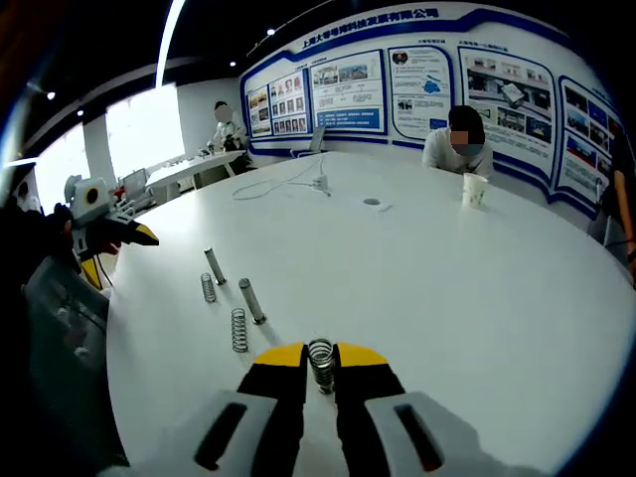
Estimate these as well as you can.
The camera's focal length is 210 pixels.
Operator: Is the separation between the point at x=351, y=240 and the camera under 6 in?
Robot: no
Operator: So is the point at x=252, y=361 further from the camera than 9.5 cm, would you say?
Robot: yes
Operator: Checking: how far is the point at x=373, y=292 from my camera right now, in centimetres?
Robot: 24.5 cm, roughly.
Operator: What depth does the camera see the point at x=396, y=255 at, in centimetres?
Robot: Somewhere near 30.2 cm.
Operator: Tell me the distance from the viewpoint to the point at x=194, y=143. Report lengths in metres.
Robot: It's 3.471 m away.
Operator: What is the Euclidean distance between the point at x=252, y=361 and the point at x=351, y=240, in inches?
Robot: That's roughly 9.4 in.
